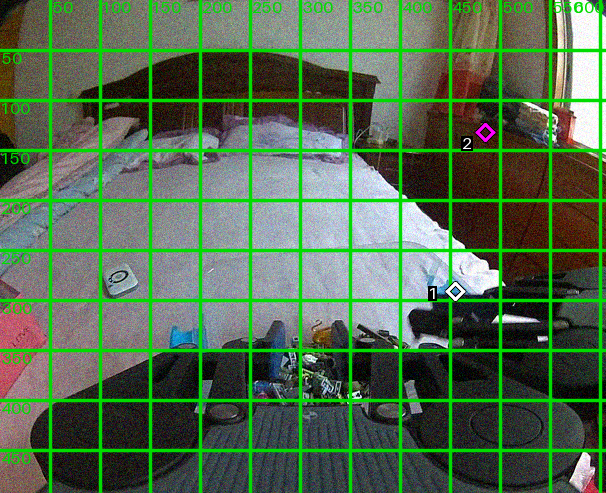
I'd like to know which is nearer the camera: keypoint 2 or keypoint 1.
keypoint 1
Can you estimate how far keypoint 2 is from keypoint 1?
1.509 metres
